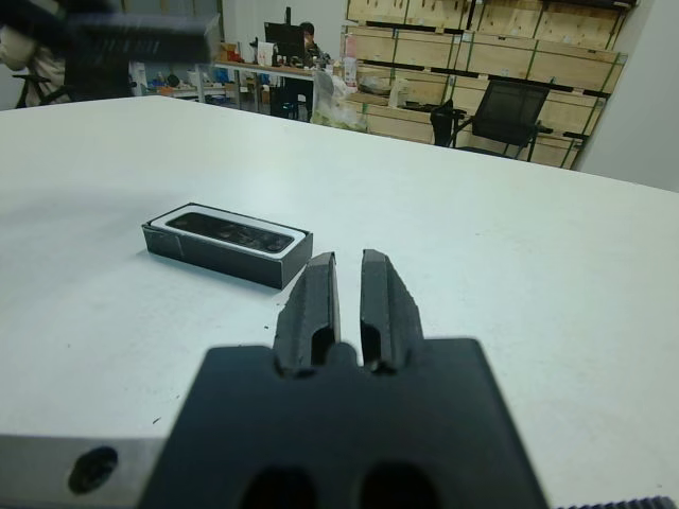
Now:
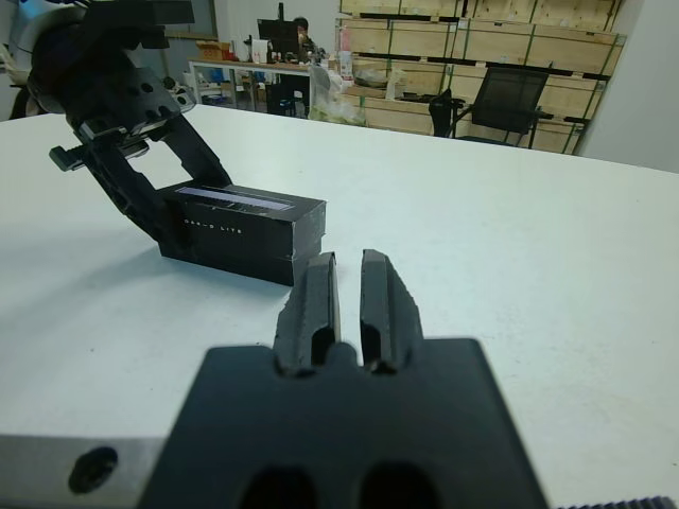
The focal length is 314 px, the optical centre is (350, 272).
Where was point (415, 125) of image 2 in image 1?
[416, 134]
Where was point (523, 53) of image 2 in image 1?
[525, 68]
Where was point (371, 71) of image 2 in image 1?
[375, 79]
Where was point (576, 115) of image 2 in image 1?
[575, 130]
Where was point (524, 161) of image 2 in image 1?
[523, 174]
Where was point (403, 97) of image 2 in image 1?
[406, 105]
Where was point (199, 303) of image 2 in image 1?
[184, 302]
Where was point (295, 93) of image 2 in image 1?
[299, 97]
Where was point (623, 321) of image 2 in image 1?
[613, 337]
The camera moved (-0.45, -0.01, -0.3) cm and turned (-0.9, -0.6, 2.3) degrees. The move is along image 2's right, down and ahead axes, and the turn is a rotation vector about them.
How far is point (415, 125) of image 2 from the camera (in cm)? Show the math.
In image 1: (416, 134)
Lens distortion: small
Corrected for the turn = (416, 134) rotated by (0.9, 0.6, -2.3) degrees = (414, 125)
Shift in x = 414 - 415 = -1 px, too small to triangulate
Estimated depth ≈ 255.2 cm
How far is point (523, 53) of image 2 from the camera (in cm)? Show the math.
In image 1: (525, 68)
Lens distortion: small
Corrected for the turn = (525, 68) rotated by (0.9, 0.6, -2.3) degrees = (523, 53)
Shift in x = 523 - 523 = 0 px, too small to triangulate
Estimated depth ≈ 209.5 cm
